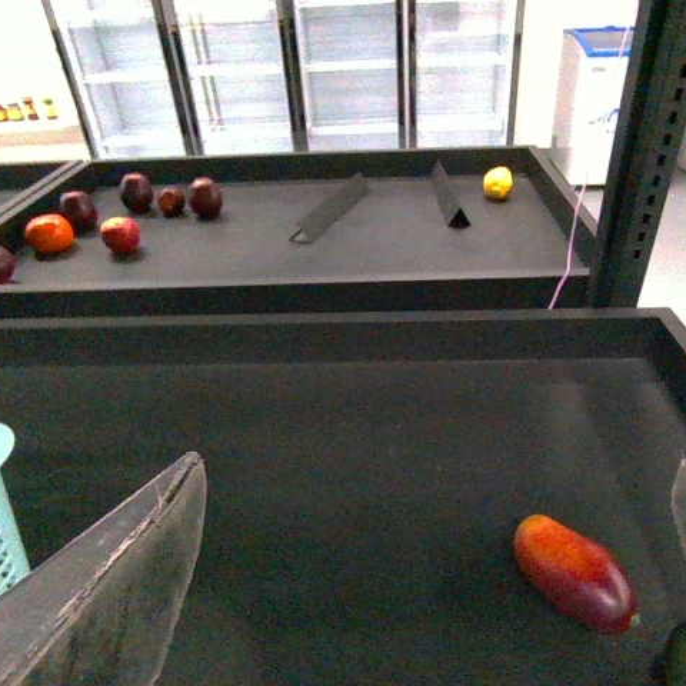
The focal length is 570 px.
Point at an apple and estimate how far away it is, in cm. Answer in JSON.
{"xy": [120, 232], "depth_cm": 112.6}
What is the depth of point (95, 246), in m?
1.185
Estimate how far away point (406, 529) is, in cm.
57.1
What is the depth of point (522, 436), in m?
0.683
